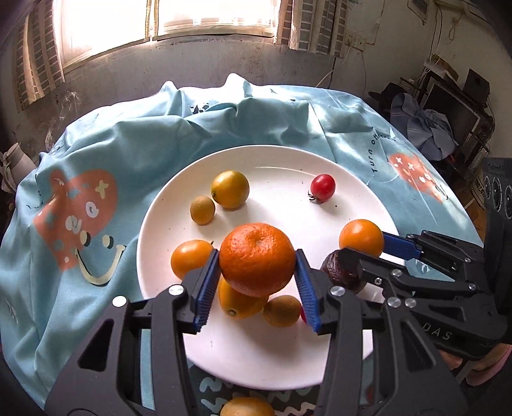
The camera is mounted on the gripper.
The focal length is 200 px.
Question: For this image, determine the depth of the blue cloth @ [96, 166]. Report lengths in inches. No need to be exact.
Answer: 7 inches

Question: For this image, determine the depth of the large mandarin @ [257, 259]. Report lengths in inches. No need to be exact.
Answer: 4 inches

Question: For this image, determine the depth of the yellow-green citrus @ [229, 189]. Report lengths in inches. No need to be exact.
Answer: 7 inches

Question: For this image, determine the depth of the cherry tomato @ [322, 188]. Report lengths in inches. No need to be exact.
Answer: 8 inches

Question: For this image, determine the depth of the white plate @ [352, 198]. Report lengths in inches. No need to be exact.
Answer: 9 inches

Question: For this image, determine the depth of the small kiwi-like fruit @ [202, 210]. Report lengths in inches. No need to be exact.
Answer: 7 inches

